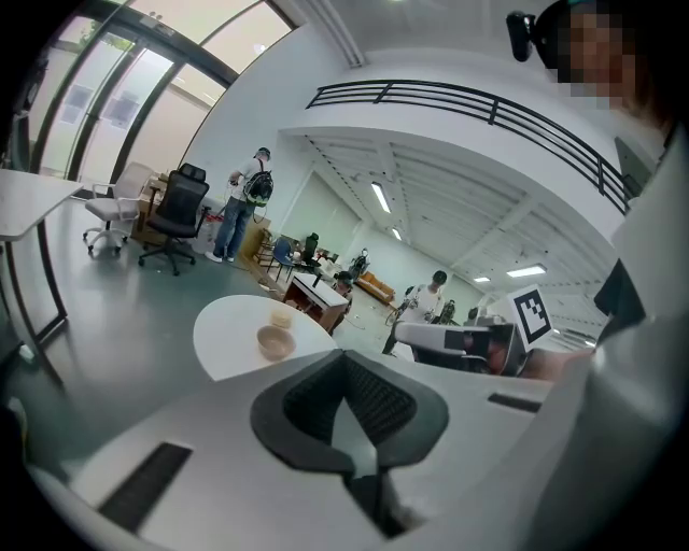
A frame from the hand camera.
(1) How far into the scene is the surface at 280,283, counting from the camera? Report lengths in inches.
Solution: It's 126.0 in away.
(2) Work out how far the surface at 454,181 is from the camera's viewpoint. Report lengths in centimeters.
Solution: The camera is 186.6 cm from the surface at 454,181.
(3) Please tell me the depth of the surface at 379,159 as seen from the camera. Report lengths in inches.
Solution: The surface at 379,159 sits about 96.6 in away.
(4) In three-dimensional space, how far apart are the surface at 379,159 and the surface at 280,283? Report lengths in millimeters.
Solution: Close to 3006 mm.
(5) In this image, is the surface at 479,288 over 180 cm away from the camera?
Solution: yep
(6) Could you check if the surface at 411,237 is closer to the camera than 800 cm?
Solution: yep
